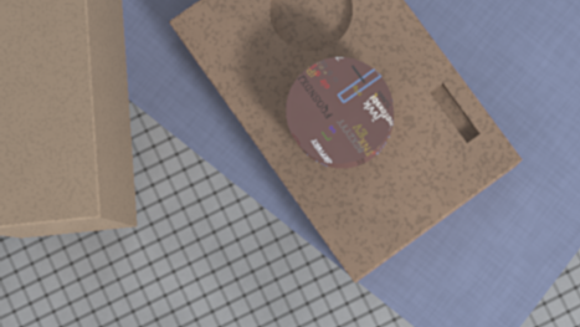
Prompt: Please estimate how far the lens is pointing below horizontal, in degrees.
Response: 82 degrees.

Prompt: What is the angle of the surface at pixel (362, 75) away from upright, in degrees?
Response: 90 degrees.

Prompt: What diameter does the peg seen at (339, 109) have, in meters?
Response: 0.049 m.

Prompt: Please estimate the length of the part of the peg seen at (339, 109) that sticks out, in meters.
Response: 0.022 m.

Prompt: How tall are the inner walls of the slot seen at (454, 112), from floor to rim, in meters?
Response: 0.005 m.

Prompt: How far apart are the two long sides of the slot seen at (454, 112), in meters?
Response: 0.008 m.

